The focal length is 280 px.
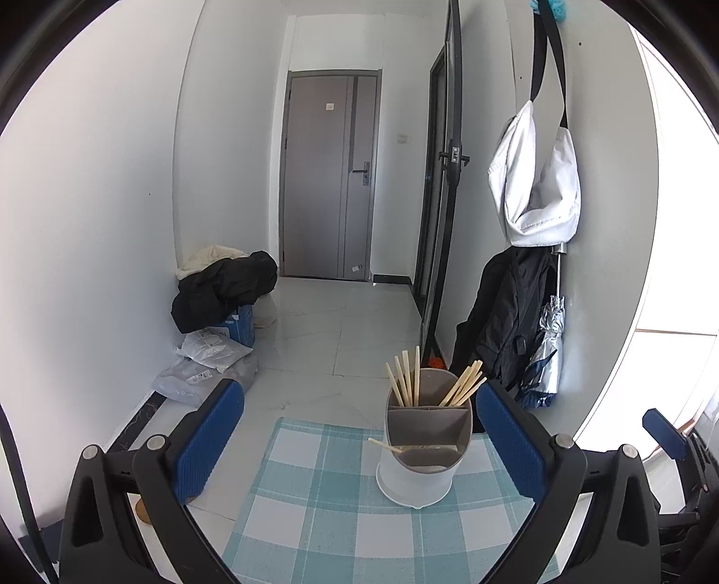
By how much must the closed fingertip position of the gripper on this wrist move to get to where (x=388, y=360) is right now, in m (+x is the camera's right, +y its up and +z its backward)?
(0.152, -0.238, -1.261)

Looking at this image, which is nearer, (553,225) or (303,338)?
(553,225)

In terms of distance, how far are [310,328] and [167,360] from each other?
868mm

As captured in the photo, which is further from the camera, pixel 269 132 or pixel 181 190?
pixel 269 132

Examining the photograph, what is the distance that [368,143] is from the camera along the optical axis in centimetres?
206.6

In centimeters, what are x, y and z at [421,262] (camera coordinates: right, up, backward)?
(51.5, 36.6, -221.2)

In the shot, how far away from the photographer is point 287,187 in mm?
2250

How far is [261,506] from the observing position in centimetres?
29.1

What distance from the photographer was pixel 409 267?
2.494 metres

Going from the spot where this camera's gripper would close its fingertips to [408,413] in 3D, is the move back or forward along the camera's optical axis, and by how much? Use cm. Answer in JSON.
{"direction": "forward", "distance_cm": 18.8}

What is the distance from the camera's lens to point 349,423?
0.979 meters

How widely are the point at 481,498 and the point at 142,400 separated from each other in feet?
3.758

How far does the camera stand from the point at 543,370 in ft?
1.420

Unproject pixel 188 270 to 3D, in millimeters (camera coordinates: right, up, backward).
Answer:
(-720, 154, -1013)

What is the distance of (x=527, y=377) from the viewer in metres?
0.465

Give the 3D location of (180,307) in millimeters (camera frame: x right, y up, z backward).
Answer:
(-703, -1, -936)

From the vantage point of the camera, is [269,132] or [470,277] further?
[269,132]

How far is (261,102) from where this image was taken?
1619mm

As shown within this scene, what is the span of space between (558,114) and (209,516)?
1345mm

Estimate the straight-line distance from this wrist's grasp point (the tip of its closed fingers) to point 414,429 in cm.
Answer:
24.1

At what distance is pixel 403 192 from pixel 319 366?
1663 mm

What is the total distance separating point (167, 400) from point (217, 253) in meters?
0.735

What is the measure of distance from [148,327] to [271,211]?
1684mm

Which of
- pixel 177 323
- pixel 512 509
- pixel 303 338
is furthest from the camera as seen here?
pixel 303 338

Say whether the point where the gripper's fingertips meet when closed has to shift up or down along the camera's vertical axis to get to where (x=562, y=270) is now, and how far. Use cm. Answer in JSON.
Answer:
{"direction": "up", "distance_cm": 11.0}

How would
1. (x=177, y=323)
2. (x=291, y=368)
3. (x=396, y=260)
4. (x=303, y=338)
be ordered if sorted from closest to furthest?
(x=177, y=323), (x=291, y=368), (x=303, y=338), (x=396, y=260)

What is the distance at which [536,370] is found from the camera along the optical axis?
44.2 centimetres
